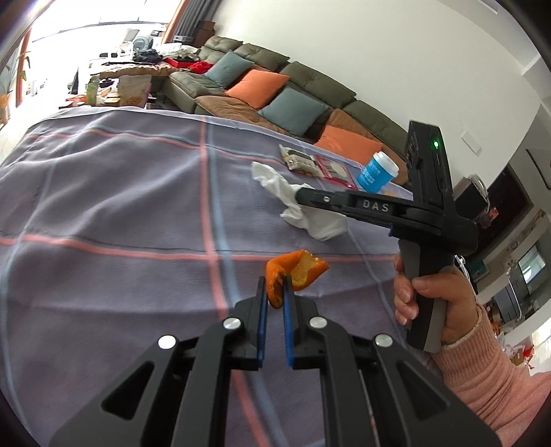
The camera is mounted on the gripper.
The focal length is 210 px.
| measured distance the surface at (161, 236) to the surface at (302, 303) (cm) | 10.4 |
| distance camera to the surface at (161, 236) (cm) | 13.2 |
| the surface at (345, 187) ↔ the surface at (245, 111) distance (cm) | 126.8 |
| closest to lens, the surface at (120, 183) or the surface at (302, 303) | surface at (302, 303) |
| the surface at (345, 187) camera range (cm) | 32.7 |
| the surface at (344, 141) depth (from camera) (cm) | 120.2 |
